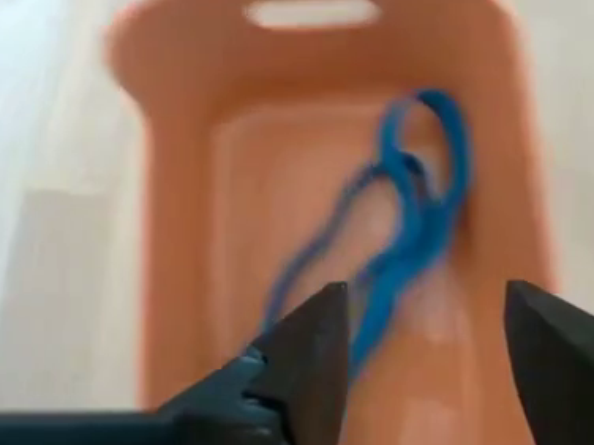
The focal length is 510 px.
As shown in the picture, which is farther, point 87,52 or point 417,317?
point 87,52

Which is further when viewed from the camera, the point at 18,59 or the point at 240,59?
the point at 18,59

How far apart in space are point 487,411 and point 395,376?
0.041 m

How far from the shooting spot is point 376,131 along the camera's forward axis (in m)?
0.239

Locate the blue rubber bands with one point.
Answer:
(405, 224)

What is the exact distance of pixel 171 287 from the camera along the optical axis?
212 millimetres

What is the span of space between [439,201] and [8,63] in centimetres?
22.5

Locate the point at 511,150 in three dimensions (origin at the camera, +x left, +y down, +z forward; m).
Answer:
(-0.075, -0.025, 0.172)

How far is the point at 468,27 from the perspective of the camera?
18.3 cm

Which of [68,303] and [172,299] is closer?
[172,299]

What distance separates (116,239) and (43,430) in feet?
0.732

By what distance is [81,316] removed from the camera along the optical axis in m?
0.246

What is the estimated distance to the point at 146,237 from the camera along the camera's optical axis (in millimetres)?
198

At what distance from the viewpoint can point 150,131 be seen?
205mm

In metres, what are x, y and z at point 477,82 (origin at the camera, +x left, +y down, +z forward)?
(-0.071, -0.055, 0.195)

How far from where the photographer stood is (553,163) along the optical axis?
0.754 feet

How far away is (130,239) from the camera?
0.251 meters
